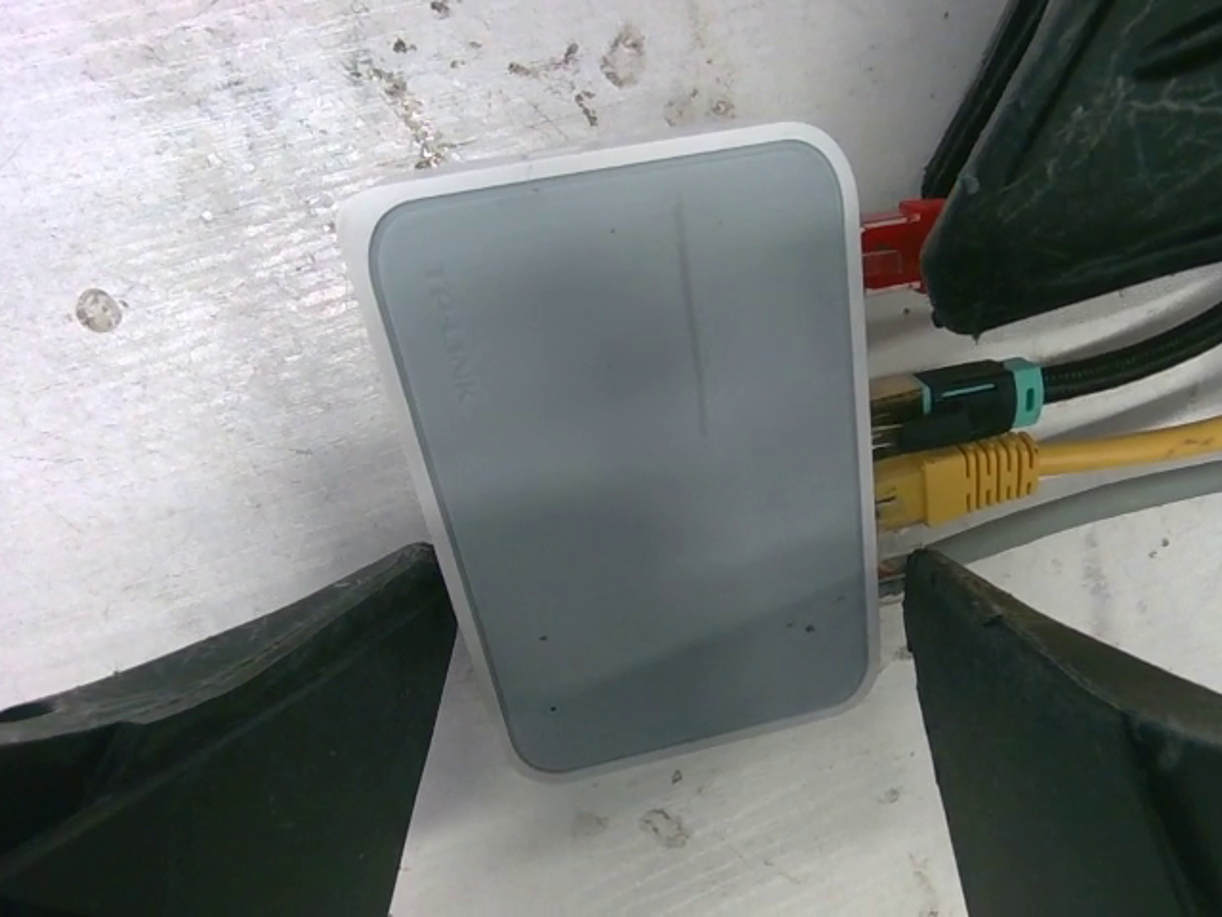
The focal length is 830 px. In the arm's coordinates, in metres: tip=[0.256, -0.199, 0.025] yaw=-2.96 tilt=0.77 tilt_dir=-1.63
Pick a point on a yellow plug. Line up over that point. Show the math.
Yellow plug: pixel (951, 482)
Where the gripper would land: (673, 562)
Error right in the picture ≈ 0.045 m
Error up in the picture ≈ 0.016 m
Picture right, in the arm's axes = (cos(yaw), sin(yaw)) = (cos(-2.96), sin(-2.96)) = (-0.984, -0.181)
Picture up, in the arm's axes = (-sin(yaw), cos(yaw)) = (0.181, -0.984)
Move = error right × picture right + error up × picture up = 0.045 × (-0.984, -0.181) + 0.016 × (0.181, -0.984) = (-0.041, -0.024) m
Goal = tip + move = (0.256, -0.199) + (-0.041, -0.024) = (0.215, -0.223) m
Distance to move = √((-0.041)² + (-0.024)²) = 0.048 m
Already lined up (within 0.02 m)? 0.048 ≥ 0.02, so no
